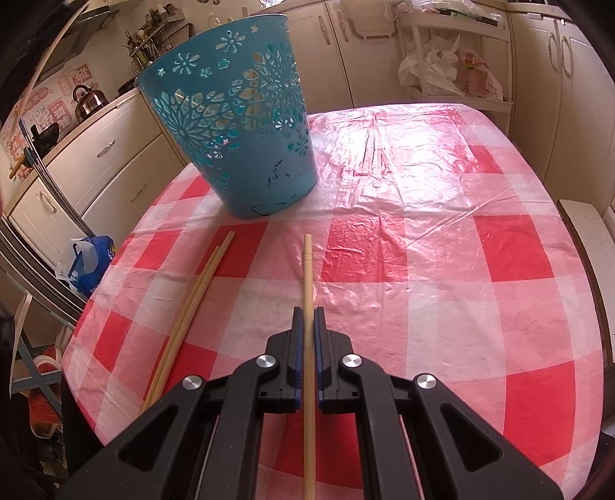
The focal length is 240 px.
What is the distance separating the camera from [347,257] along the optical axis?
0.504ft

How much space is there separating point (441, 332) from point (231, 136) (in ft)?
0.578

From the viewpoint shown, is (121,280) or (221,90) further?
(121,280)

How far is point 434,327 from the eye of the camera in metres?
0.108

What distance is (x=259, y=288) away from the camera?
0.517 ft

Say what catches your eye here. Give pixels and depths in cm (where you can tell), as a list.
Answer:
- teal cut-out basket (245, 126): 13.9 cm
- blue bag (90, 261)
- red-and-white checked tablecloth (423, 269): 13.1 cm

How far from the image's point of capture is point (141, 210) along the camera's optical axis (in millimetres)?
1072

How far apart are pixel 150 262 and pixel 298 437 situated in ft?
0.737

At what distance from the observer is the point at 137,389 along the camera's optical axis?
0.403 feet

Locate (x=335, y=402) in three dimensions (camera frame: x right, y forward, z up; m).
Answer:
(0.008, 0.063, -0.045)

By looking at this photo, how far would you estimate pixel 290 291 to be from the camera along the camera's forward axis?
0.491 ft

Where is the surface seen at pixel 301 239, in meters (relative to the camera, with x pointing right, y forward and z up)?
(-0.006, 0.176, 0.014)

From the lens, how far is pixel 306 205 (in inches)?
7.85

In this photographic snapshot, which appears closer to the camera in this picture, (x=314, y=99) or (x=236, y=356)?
(x=236, y=356)

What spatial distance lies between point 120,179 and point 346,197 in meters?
1.309

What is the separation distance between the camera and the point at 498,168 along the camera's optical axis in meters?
0.162

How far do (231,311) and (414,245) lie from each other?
0.424ft

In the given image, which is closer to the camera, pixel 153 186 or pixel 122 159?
pixel 122 159
